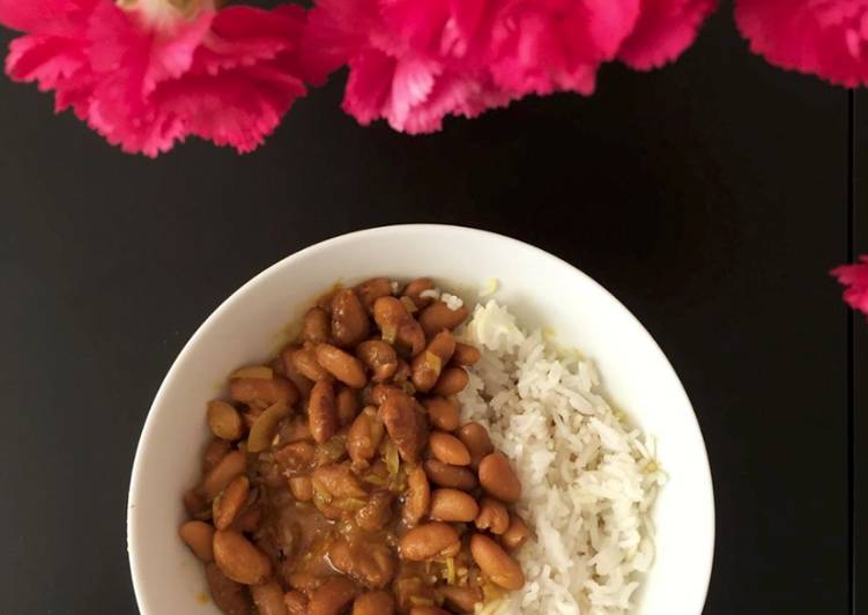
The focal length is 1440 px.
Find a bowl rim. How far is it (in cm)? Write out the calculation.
Location: (380, 232)
Edges: (158, 390), (667, 357)
Size in pixels = sqrt((667 - 158)^2 + (390 - 357)^2) = 510 px
Real size ≈ 12.9 cm
Distance from the camera = focal length * real size / size in pixels = 1440 * 12.9 / 510 = 36.4 cm
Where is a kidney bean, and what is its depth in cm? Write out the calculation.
Location: (405, 423)
Edges: (393, 390), (416, 460)
Size in pixels = sqrt((416 - 393)^2 + (460 - 390)^2) = 74 px
Real size ≈ 1.9 cm
Distance from the camera = focal length * real size / size in pixels = 1440 * 1.9 / 74 = 37.0 cm
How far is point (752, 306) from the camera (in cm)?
40.4
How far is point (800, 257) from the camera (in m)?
0.406
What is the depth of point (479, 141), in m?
0.406
